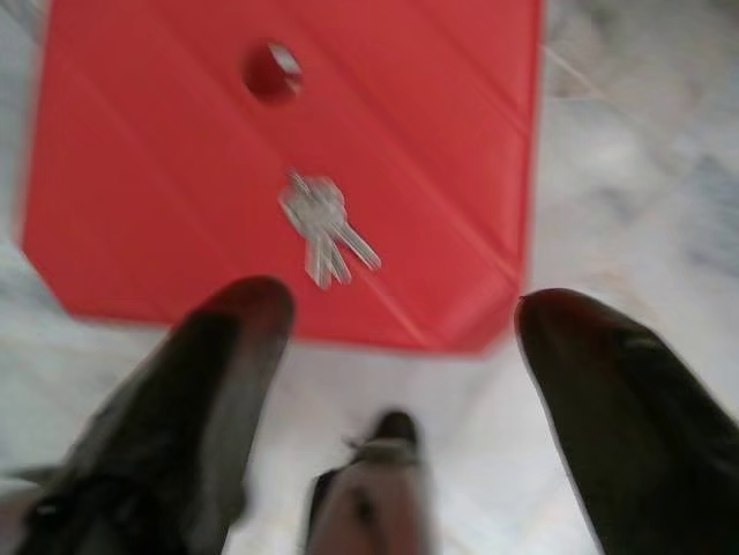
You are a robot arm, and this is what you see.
(1) Tell me the distance between the camera and the point at (525, 113). I need it in cm.
Solution: Approximately 23.1 cm.
(2) Tell me the distance between the camera and the point at (352, 190). I need it in cm.
Solution: Approximately 23.0 cm.
(3) Tell me the distance between the camera and the point at (204, 367). I need it in cm.
Solution: Approximately 6.3 cm.
